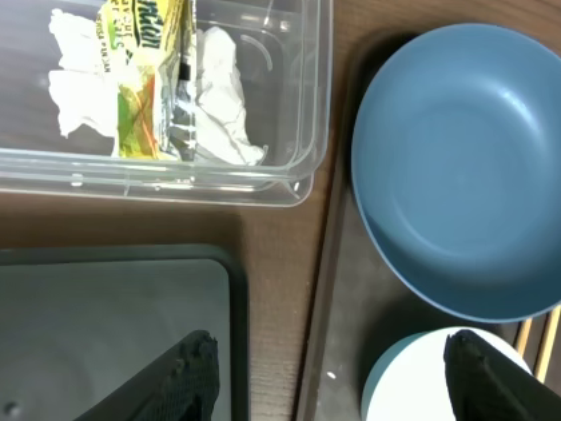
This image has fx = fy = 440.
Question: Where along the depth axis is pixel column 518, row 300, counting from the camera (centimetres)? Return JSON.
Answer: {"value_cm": 28.0}

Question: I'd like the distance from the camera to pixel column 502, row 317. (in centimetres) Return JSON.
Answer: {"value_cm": 26.5}

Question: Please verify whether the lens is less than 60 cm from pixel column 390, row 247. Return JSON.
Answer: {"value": true}

